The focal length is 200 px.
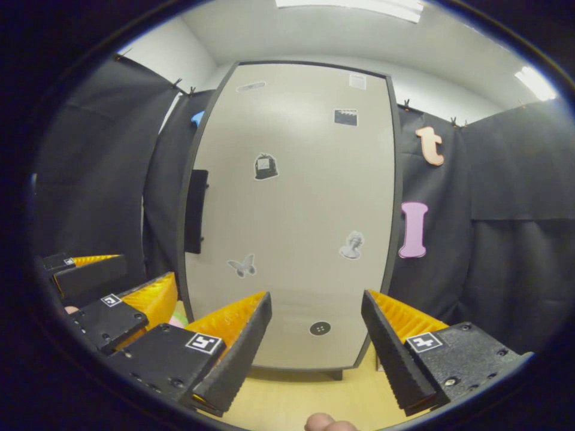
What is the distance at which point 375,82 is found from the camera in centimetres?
29.3

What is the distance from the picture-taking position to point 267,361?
268 millimetres

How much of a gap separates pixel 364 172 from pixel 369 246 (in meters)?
0.13

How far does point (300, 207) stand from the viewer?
266 mm

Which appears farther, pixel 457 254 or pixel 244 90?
pixel 457 254

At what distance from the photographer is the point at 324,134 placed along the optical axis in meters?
0.28

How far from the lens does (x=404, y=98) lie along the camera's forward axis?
0.86m

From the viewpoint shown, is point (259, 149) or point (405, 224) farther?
point (405, 224)

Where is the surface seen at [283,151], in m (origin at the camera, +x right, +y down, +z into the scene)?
(-0.009, -0.106, 0.267)

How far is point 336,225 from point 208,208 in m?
0.18

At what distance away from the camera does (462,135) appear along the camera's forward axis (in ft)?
2.53

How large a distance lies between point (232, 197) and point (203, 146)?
0.11 metres

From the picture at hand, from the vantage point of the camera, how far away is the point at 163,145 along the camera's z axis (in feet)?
2.76

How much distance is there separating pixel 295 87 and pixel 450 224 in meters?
0.99

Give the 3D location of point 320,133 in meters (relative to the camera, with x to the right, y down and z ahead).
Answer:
(0.048, -0.147, 0.275)

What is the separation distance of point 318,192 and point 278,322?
240 mm

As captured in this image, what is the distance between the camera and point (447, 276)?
2.289 feet

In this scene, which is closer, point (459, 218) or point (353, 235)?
point (353, 235)

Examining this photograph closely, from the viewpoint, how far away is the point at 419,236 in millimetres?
752

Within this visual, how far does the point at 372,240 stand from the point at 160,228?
92.0 cm

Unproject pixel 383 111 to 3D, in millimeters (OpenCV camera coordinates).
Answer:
(175, -233, 288)
